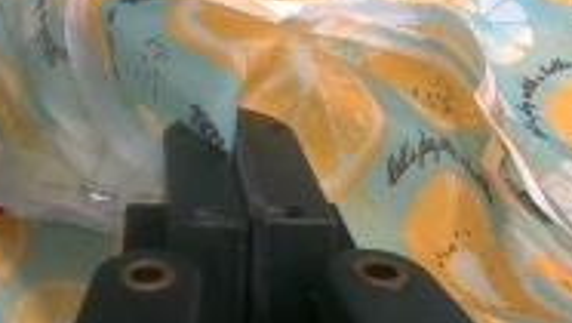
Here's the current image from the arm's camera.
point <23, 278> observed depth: 21 cm.
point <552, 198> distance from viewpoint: 26 cm.
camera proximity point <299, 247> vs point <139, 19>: Point <299, 247>.
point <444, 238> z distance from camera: 22 cm.
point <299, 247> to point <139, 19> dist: 7 cm.
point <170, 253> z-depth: 7 cm.
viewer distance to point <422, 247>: 21 cm.
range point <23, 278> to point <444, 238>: 14 cm.
